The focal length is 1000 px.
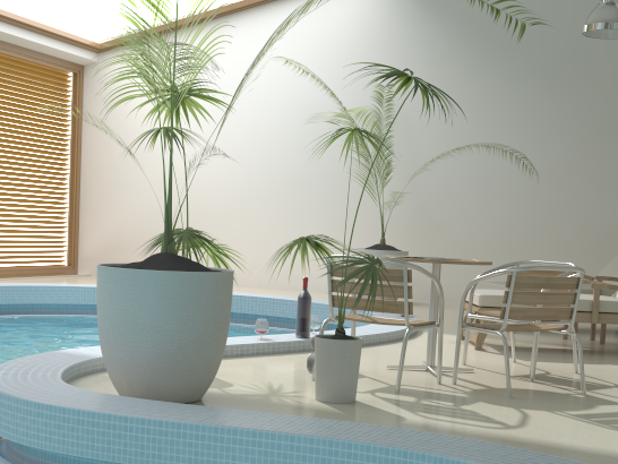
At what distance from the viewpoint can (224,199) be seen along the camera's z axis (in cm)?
1395

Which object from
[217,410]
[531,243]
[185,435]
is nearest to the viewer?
[185,435]

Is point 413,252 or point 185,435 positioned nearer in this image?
point 185,435

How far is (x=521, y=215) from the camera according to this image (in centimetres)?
1253

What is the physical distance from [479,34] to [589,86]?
153 centimetres

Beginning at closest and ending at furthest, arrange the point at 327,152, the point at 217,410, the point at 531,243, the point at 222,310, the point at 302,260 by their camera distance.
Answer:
1. the point at 217,410
2. the point at 222,310
3. the point at 302,260
4. the point at 531,243
5. the point at 327,152

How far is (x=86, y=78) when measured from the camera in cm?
1472

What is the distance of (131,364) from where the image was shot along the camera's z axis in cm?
466

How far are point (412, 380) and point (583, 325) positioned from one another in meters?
5.03

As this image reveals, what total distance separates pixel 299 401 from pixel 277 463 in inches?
45.8

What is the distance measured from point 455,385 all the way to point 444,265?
7.14 metres

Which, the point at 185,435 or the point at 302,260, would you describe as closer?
the point at 185,435

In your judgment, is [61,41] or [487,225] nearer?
[487,225]

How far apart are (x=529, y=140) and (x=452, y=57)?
1463mm

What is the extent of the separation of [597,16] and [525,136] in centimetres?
285

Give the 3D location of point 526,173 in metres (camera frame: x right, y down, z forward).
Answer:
(2.72, -0.72, 12.52)

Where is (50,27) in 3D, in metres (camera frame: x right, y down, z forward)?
(-3.35, -2.63, 13.39)

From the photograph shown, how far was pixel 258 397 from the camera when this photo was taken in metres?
5.07

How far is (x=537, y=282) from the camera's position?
5.58 meters

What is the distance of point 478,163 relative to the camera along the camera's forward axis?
12.7 m

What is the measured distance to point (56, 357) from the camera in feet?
18.5

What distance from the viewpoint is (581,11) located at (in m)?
12.3

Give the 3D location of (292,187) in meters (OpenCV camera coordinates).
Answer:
(-0.22, -0.59, 13.60)
